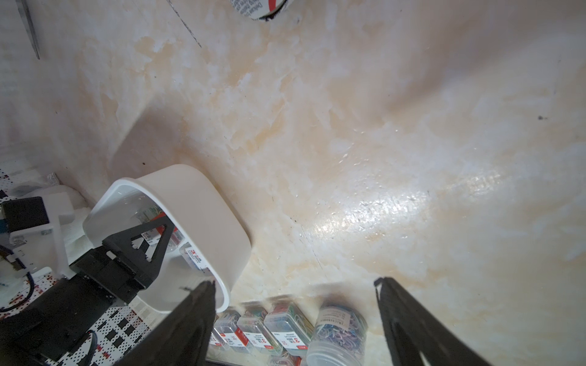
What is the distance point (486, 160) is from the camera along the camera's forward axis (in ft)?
0.437

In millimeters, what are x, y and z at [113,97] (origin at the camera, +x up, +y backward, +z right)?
(96, -252, -222)

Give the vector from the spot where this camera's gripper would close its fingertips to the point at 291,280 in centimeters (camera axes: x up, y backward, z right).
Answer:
(-6.9, -16.9, -0.4)

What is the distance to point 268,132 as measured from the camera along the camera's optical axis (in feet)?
0.612

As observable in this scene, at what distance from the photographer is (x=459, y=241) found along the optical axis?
161 millimetres

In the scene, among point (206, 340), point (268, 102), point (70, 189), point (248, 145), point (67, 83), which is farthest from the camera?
point (70, 189)

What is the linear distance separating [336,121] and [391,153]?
0.047m

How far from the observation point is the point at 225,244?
0.214 m

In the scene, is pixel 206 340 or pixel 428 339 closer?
pixel 428 339

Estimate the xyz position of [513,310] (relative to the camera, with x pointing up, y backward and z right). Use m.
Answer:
(-0.099, -0.167, 0.179)

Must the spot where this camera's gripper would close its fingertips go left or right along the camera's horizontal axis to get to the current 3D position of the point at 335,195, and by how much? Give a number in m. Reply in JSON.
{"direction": "right", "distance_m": 0.037}

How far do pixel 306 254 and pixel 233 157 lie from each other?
0.129 m

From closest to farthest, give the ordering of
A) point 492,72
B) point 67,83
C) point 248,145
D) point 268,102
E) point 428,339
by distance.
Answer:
point 428,339 < point 492,72 < point 268,102 < point 248,145 < point 67,83

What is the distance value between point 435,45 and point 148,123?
0.288 meters

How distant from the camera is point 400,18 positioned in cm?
12.1

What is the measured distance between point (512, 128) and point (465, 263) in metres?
0.102

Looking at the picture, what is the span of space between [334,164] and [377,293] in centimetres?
14.3

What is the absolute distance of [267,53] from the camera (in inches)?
6.26

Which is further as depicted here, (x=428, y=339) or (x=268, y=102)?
(x=268, y=102)

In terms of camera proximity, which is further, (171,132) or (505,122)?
(171,132)

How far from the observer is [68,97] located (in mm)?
290

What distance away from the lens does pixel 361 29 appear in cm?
13.1

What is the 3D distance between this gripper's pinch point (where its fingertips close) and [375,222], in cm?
11.4

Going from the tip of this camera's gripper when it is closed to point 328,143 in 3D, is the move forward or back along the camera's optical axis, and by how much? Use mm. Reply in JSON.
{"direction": "forward", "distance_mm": 74}

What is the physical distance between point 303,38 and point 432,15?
0.078 meters

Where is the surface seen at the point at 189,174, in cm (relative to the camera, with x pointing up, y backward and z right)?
(0.6, -22.7, -11.6)

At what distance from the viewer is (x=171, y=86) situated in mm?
209
